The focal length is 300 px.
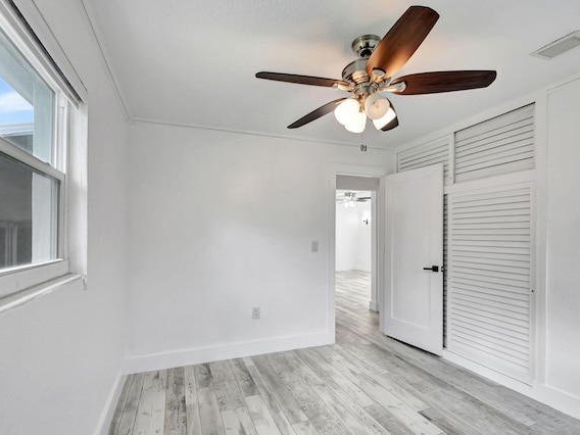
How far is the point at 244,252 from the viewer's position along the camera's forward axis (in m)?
3.14

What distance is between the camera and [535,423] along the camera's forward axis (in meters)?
2.00

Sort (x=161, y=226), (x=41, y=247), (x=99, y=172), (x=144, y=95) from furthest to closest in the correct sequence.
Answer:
(x=161, y=226)
(x=144, y=95)
(x=99, y=172)
(x=41, y=247)

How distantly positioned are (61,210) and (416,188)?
3.14 metres

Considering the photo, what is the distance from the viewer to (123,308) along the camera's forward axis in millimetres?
2572

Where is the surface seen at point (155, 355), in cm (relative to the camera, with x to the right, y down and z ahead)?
(-125, 128, 280)

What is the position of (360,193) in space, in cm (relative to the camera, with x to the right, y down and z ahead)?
(200, -68, 848)

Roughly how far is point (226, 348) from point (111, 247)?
5.12ft

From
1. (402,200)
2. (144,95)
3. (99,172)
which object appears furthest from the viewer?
(402,200)

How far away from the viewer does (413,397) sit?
90.9 inches

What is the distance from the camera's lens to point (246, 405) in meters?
2.22

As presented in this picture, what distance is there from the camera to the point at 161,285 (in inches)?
113

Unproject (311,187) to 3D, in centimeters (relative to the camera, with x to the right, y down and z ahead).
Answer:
(25, -34, 342)

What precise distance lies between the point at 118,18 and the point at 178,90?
0.77m

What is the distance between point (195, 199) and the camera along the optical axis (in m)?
3.00

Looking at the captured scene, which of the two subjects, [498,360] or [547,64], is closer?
[547,64]

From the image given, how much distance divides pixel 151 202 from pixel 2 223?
1999 mm

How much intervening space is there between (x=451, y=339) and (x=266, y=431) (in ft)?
6.64

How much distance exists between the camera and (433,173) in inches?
124

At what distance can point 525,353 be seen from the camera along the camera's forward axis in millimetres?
2354

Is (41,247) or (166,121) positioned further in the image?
(166,121)

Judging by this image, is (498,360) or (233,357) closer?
(498,360)

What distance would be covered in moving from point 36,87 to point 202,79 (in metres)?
1.13
